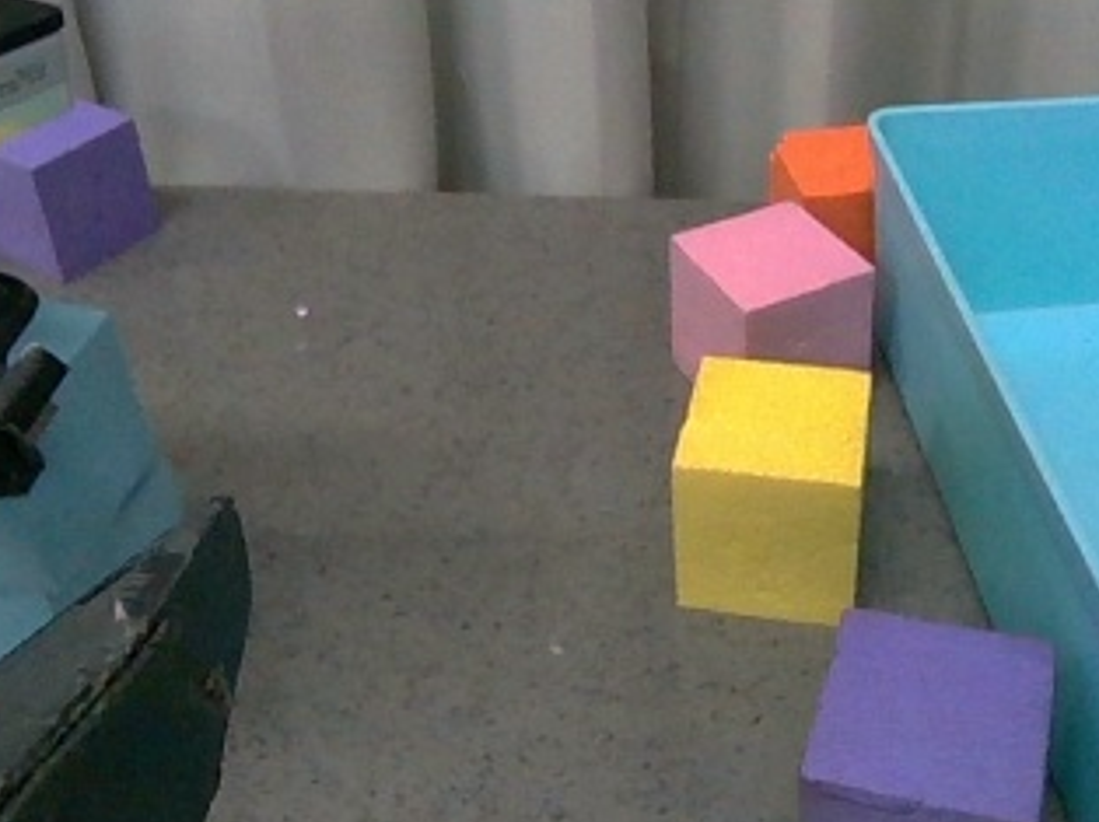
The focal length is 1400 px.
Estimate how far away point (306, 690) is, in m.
0.434
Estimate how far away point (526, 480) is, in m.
0.521
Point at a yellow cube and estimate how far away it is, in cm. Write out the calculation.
Position in the image: (771, 449)
Endpoints: (757, 618), (778, 364)
Size in pixels = sqrt((778 - 757)**2 + (618 - 364)**2) = 255 px
Actual size ~ 8.3 cm
Distance from the camera = focal length * actual size / size in pixels = 1400 * 8.3 / 255 = 45.6 cm
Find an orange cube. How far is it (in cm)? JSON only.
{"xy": [820, 169], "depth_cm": 60.8}
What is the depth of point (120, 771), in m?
0.083
